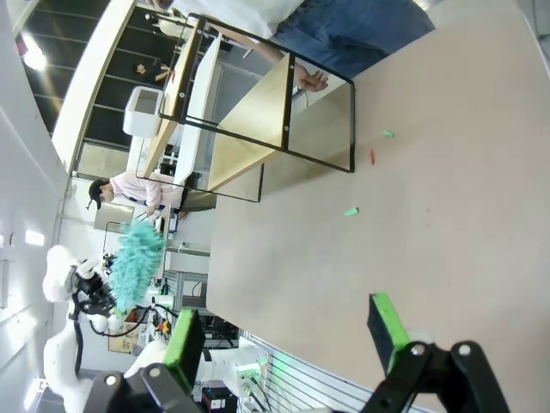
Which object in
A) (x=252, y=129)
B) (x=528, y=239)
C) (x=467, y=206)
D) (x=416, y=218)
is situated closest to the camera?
(x=528, y=239)

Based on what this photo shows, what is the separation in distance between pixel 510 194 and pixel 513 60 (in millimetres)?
179

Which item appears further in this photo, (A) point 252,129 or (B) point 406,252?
(A) point 252,129

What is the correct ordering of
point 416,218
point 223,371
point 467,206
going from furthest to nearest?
point 223,371 > point 416,218 > point 467,206

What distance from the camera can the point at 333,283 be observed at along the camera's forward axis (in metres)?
0.57

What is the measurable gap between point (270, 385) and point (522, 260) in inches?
34.23

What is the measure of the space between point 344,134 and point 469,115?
0.27 metres

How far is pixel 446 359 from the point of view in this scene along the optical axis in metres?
0.10

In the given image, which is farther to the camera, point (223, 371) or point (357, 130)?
point (223, 371)

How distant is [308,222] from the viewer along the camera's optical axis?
2.196 feet

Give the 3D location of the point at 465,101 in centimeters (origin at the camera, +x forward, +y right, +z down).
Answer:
(35.4, 26.9, -15.9)

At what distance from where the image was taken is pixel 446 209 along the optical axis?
0.38 meters

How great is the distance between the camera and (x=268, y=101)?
515mm

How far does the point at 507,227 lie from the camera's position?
0.28 m

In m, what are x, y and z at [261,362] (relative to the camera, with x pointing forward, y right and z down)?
(0.967, -0.028, 0.485)

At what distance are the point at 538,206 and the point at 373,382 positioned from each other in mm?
347

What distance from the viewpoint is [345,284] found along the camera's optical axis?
54.0 centimetres

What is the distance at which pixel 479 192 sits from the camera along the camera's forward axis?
328 millimetres

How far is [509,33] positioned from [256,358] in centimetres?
108.0

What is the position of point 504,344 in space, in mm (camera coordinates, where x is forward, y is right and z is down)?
(246, 248, 136)

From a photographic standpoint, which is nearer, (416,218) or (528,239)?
(528,239)

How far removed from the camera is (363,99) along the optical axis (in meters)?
0.55

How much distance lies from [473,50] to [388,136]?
20.6cm
